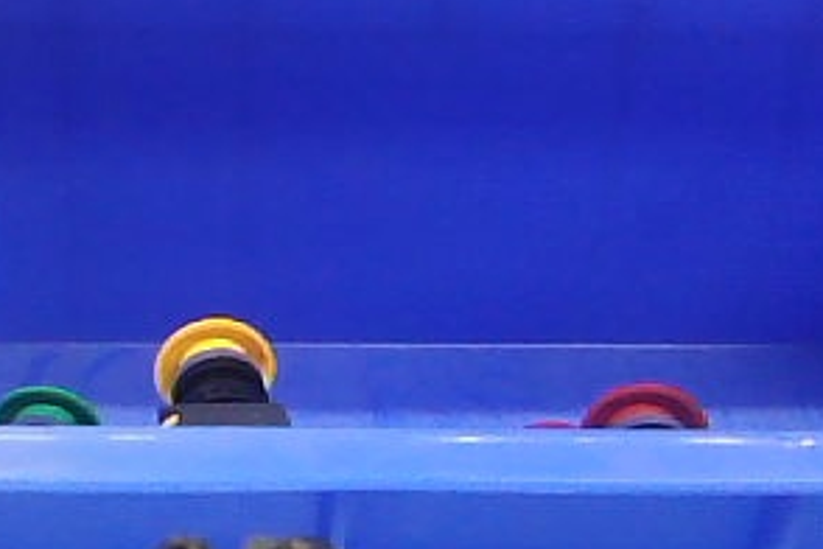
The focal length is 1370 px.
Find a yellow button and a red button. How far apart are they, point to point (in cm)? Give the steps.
Yellow button: pixel (219, 357), depth ≈ 42.4 cm
Red button: pixel (645, 410), depth ≈ 41.8 cm
Difference in the image plane ≈ 13.0 cm
Depth difference = 42.4 - 41.8 = 0.6 cm
Total distance = √(difference in the image plane² + depth difference²) = √(13.0² + 0.6²) = 13.0 cm
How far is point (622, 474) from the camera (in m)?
0.202
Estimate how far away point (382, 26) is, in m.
0.487
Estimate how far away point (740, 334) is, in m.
0.551
